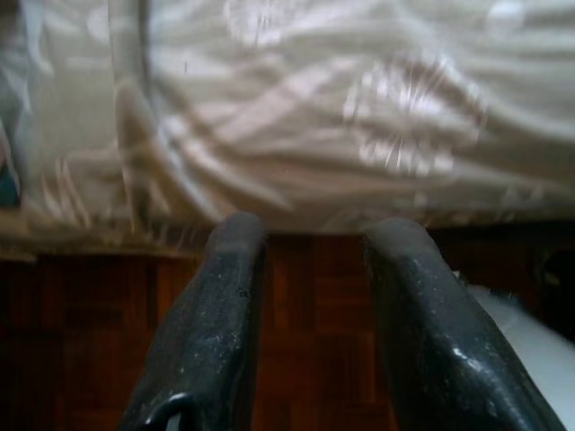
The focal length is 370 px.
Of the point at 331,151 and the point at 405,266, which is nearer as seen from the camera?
the point at 405,266

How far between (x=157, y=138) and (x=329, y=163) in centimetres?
12.2

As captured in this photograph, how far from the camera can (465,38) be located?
0.227m

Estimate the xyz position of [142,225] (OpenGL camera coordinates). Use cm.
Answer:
(-11.5, -0.8, -28.6)

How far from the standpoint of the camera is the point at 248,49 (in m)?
0.248

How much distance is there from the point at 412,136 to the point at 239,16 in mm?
145

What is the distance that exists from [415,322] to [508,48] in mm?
234

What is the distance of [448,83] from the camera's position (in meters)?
0.228

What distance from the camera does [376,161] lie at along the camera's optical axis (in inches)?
9.43

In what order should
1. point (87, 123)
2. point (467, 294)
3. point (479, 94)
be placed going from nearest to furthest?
point (467, 294)
point (479, 94)
point (87, 123)

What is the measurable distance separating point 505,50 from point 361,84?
0.091m

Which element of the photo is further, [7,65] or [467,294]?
[7,65]

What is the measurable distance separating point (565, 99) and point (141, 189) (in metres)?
0.288

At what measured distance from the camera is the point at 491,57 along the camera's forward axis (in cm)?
22.4

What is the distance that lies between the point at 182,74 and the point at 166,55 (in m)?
0.018

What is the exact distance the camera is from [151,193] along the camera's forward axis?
26.7 centimetres

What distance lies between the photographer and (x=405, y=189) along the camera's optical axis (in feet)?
0.805

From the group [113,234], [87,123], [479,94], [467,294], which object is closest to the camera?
[467,294]

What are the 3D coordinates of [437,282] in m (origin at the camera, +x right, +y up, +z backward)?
(0.027, -0.012, -0.066)

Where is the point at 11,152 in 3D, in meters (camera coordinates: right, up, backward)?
(-0.207, 0.048, -0.269)

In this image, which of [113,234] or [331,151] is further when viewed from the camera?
[113,234]

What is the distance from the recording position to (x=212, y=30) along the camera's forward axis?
0.252 metres

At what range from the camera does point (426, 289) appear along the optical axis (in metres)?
0.064
